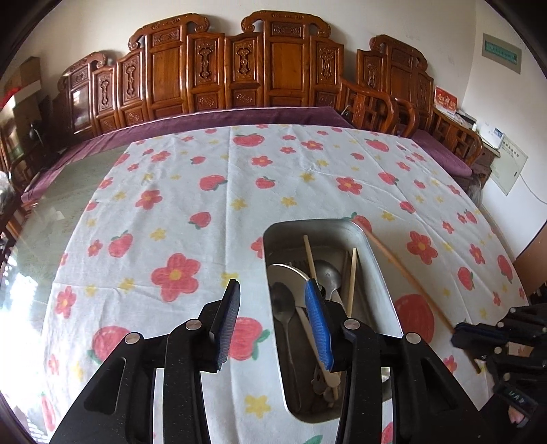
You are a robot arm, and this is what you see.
So how far is point column 410, row 77 from point column 161, row 166?
(A) 64.0 inches
(B) 104.5 inches
(C) 39.3 inches
(D) 170.4 inches
Answer: (A) 64.0 inches
For point column 213, row 196 and point column 127, row 325, whose distance to the camera is larger?
(A) point column 127, row 325
(B) point column 213, row 196
Answer: (B) point column 213, row 196
Work out whether point column 410, row 77 or point column 97, row 199 is the more distant one.
(A) point column 97, row 199
(B) point column 410, row 77
Answer: (B) point column 410, row 77
